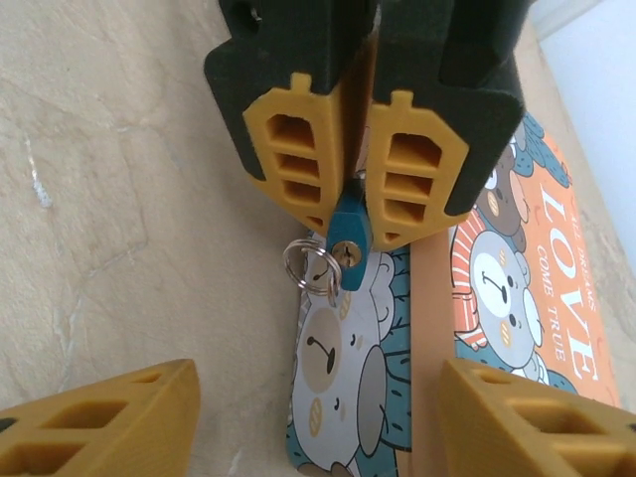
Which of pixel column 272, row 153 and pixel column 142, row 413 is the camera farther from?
Between pixel column 142, row 413 and pixel column 272, row 153, the one that lies farther from the camera is pixel column 272, row 153.

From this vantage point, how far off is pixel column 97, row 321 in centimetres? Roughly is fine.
The camera sees pixel column 97, row 321 at a depth of 12 centimetres.

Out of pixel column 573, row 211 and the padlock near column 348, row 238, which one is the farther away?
Of pixel column 573, row 211 and the padlock near column 348, row 238, the more remote from the camera is pixel column 573, row 211.

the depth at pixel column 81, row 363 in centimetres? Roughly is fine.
From where the picture was taken, pixel column 81, row 363 is about 12 centimetres away.

